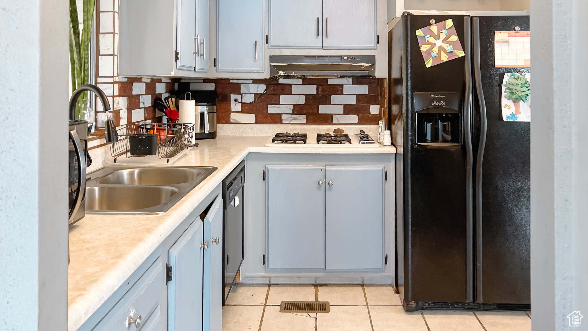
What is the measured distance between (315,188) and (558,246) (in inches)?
85.9

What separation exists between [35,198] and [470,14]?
2.50m

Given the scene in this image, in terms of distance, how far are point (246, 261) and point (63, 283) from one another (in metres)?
2.43

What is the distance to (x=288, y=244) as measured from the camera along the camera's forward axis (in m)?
2.96

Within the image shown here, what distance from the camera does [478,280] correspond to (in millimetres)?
2580

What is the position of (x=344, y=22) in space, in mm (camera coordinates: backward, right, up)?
(-3088, 331, 938)

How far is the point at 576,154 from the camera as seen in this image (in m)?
0.73

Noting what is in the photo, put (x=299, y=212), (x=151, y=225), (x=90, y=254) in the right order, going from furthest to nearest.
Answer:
(x=299, y=212) > (x=151, y=225) > (x=90, y=254)

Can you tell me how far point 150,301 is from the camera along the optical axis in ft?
3.91

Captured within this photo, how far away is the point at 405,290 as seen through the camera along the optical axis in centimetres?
264

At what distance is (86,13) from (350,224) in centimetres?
184

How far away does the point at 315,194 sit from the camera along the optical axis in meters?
2.91

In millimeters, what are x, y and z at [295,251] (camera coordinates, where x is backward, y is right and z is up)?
(-2967, 8, -541)

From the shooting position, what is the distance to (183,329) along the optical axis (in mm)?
1504

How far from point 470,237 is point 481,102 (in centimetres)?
73

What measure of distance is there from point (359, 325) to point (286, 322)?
0.39 meters

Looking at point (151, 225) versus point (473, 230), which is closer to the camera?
point (151, 225)

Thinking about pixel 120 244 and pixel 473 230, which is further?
pixel 473 230

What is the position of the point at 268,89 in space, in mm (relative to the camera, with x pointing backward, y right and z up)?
(-3549, -194, 571)

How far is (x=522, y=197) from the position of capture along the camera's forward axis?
253cm

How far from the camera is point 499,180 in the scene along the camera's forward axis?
2.53 metres

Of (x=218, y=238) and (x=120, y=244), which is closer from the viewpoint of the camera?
(x=120, y=244)

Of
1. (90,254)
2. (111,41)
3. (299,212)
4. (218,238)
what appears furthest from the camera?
(299,212)
